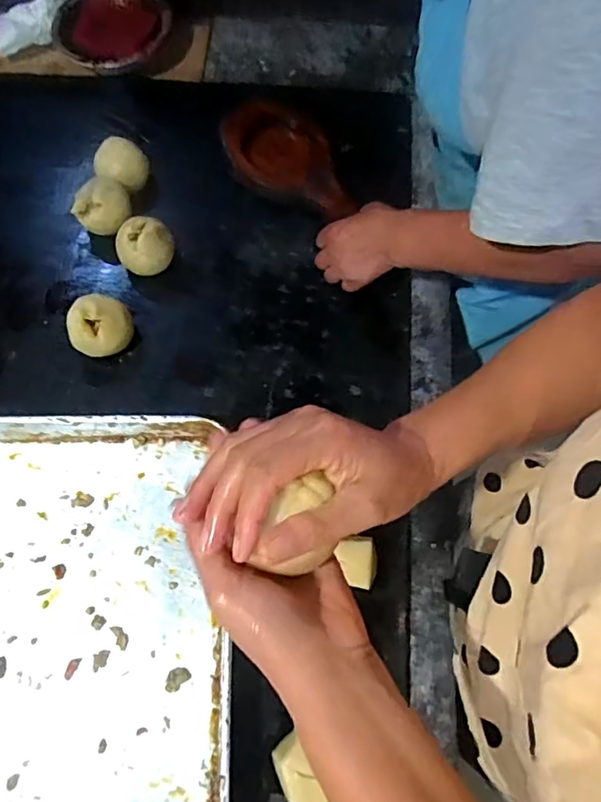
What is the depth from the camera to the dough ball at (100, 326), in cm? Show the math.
Opposite edges: (65, 326), (134, 326)
True span parallel to the image plane ≈ 8.4 cm
Span in the image = 134 - 65 = 69 px
Focal length ≈ 550 px
Distance = focal length × true span / span in the image = 550 × 8.4 / 69 = 67.0 cm
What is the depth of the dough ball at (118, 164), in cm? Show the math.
Opposite edges: (96, 151), (149, 177)
True span parallel to the image plane ≈ 8.0 cm
Span in the image = √((149 - 96)² + (177 - 151)²) = 59 px
Distance = focal length × true span / span in the image = 550 × 8.0 / 59 = 74.6 cm
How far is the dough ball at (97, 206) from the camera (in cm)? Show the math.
Opposite edges: (120, 184), (83, 228)
True span parallel to the image plane ≈ 7.6 cm
Span in the image = √((120 - 83)² + (228 - 184)²) = 57 px
Distance = focal length × true span / span in the image = 550 × 7.6 / 57 = 73.3 cm
